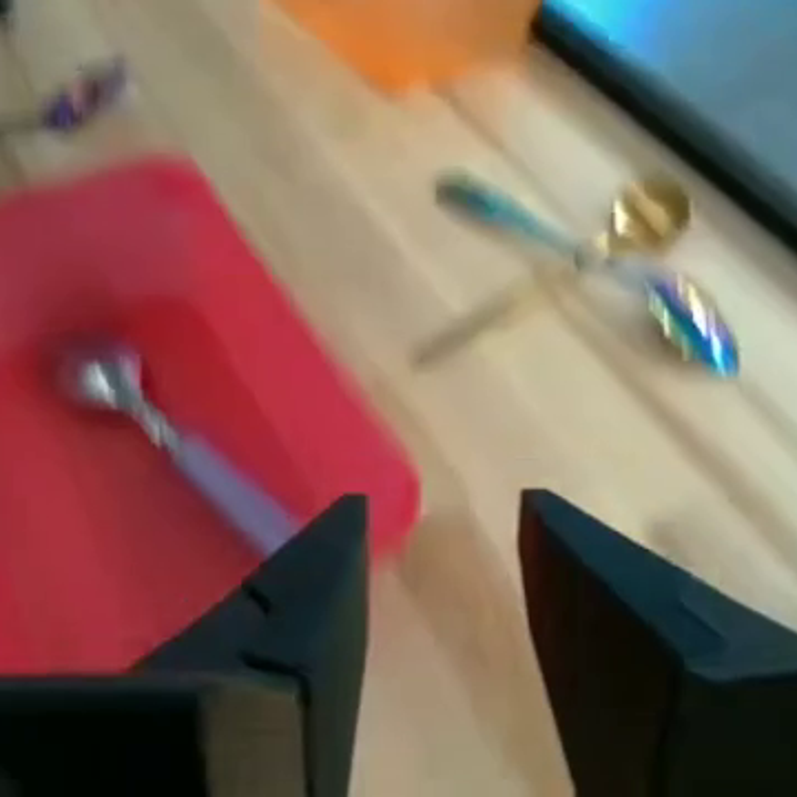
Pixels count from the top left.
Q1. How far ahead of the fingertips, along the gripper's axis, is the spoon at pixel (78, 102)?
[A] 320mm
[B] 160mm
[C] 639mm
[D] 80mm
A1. A

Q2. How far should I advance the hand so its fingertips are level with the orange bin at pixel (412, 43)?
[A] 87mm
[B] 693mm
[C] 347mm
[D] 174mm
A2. C

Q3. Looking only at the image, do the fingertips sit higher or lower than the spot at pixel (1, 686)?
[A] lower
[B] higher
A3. B

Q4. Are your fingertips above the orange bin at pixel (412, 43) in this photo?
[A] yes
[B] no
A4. B

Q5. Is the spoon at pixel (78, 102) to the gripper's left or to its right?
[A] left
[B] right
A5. A

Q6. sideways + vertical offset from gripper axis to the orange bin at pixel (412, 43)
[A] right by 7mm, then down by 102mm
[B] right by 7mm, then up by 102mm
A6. B

